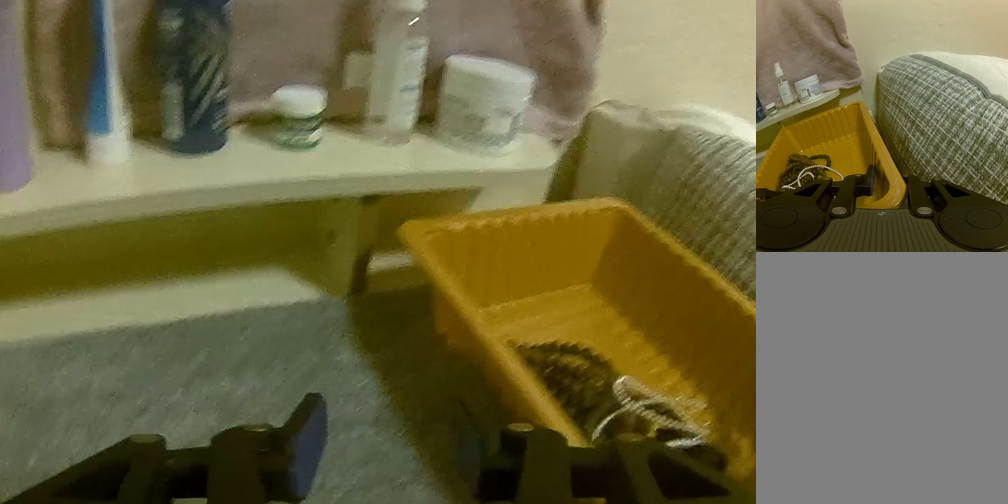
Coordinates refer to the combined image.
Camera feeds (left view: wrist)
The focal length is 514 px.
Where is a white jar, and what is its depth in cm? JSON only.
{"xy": [484, 101], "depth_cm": 31.3}
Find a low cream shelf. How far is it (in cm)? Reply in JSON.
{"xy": [240, 176], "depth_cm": 26.4}
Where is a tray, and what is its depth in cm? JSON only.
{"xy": [610, 273], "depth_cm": 37.7}
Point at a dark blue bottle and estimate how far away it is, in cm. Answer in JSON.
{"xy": [196, 32], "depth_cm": 23.5}
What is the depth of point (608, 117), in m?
0.46
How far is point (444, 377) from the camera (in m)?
0.29
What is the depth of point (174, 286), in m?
0.34
